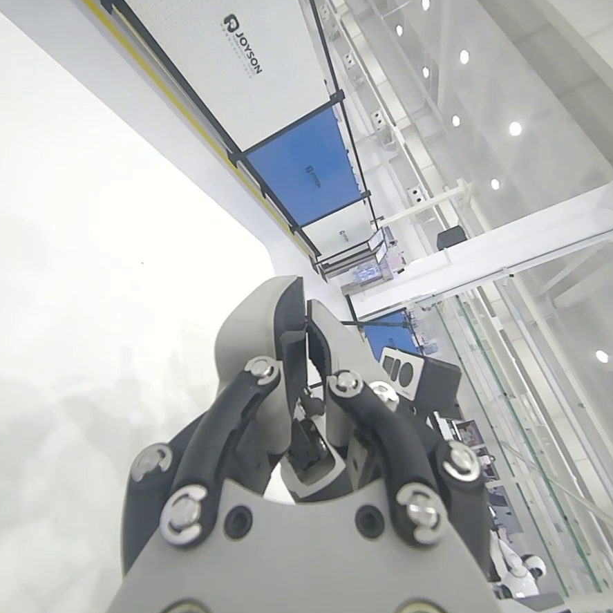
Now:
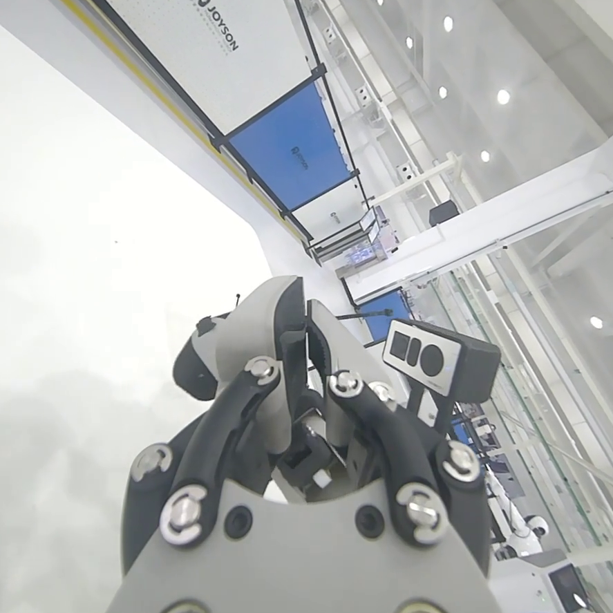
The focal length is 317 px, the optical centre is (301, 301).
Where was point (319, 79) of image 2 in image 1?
[337, 104]
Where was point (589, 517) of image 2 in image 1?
[589, 561]
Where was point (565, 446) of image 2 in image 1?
[566, 482]
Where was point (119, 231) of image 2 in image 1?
[143, 248]
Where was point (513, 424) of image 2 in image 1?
[513, 456]
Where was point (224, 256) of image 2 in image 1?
[235, 273]
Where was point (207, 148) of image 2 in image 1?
[225, 163]
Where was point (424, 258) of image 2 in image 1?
[430, 281]
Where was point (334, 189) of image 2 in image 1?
[344, 208]
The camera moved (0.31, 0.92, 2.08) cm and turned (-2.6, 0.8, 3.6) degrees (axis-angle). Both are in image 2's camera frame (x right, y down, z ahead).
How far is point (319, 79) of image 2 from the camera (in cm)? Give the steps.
Same point in image 1: (337, 104)
Lens distortion: small
Without the rotation = (337, 104) rotated by (2.6, -0.8, -3.6) degrees = (320, 82)
Parallax in y = 82 - 79 = 3 px, too small to triangulate
Estimated depth: about 225.4 cm
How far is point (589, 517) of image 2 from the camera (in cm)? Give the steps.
Same point in image 1: (589, 561)
Lens distortion: too large to triangulate
Estimated depth: about 421.7 cm
